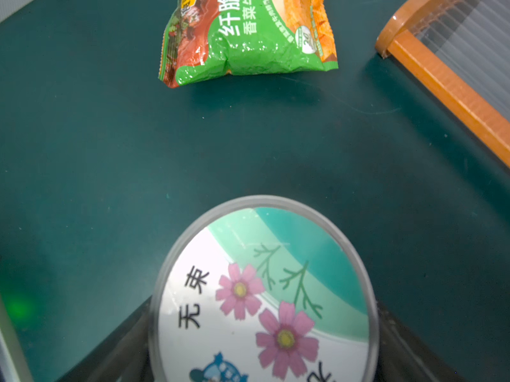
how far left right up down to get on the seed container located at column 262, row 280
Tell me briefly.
0.1 cm right and 2.8 cm up, then it's aligned.
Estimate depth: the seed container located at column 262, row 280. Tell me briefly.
7.3 cm.
